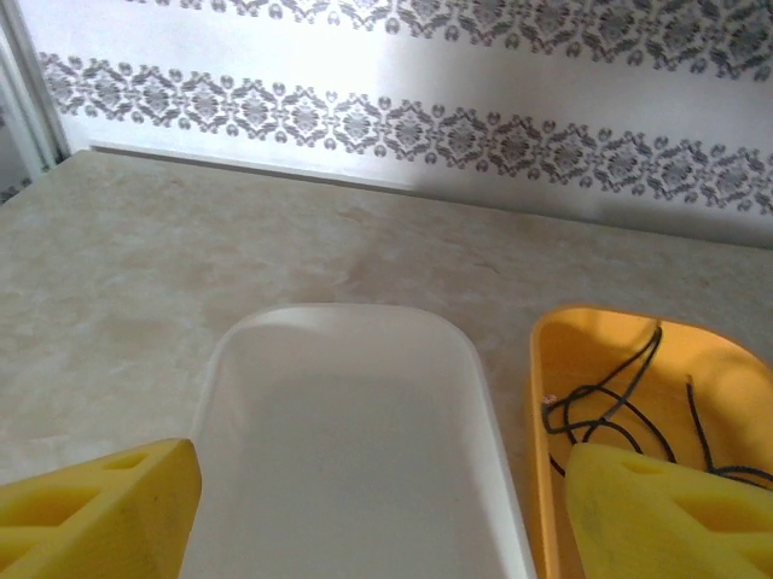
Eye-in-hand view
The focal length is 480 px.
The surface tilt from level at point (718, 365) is 84°.
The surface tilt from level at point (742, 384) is 84°.
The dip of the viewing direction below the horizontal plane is 41°.
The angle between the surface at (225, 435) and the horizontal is 85°.
